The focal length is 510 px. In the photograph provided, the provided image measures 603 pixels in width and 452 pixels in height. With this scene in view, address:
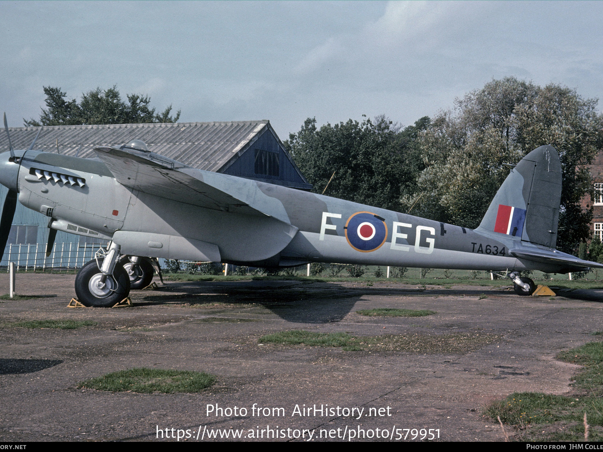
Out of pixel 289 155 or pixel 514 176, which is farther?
pixel 289 155

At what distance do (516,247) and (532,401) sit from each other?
10.5 m

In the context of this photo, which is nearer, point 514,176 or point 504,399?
point 504,399

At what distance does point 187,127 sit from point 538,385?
28895 millimetres

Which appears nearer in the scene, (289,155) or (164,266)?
(164,266)

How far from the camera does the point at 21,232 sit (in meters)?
28.4

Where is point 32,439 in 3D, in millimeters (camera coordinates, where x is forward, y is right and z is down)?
(3945, -2066, 1640)

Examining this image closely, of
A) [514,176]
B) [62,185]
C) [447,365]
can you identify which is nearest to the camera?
[447,365]

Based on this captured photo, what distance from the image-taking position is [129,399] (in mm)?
4986

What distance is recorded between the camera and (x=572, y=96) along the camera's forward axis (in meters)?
34.7

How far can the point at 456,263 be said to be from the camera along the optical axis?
14198 mm

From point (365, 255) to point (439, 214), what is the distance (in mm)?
25135

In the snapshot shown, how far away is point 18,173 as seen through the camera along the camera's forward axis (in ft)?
39.2

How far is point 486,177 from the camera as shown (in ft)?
111

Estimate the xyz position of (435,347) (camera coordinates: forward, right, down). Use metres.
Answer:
(7.80, 2.03, 1.84)

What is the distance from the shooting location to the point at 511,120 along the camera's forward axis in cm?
3490

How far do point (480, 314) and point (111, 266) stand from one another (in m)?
8.32

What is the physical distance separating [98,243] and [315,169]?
80.5ft

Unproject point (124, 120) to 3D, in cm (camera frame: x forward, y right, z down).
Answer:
(5386, -1855, -1106)

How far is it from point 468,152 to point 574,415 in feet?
106

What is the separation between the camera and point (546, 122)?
3413 centimetres

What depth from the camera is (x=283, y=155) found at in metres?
31.7

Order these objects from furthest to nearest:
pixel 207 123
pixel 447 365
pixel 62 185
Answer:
pixel 207 123
pixel 62 185
pixel 447 365
